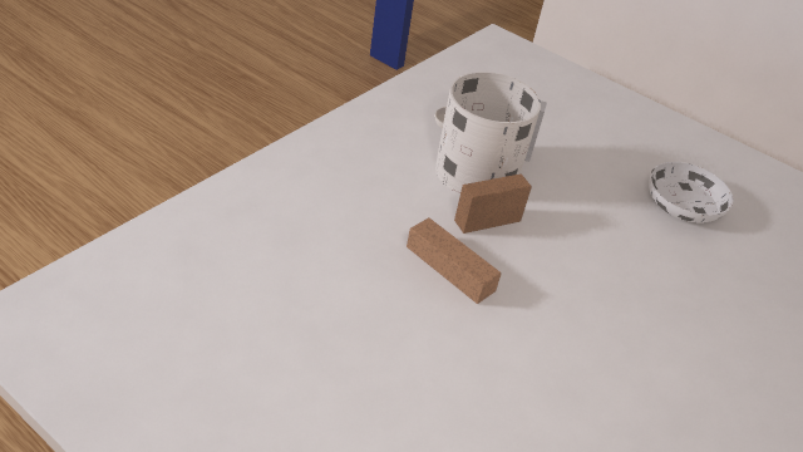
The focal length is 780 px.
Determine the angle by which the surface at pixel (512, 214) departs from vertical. 0 degrees
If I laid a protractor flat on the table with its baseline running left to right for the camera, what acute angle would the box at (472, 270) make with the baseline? 46 degrees
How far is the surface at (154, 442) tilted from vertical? 90 degrees
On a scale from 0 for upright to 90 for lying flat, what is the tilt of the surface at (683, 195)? 90 degrees
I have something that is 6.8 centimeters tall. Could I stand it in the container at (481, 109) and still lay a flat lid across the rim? yep
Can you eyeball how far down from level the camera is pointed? 42 degrees
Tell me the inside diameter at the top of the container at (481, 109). 11.0 centimeters
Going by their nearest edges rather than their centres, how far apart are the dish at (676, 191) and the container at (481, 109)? 17.3 centimeters
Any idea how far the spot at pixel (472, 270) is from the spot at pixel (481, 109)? 27.8 centimeters
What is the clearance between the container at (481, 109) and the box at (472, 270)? 9.8 centimeters
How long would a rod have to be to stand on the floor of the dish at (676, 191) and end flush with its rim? 2.3 centimeters
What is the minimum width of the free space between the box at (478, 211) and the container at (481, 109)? 2.2 centimeters
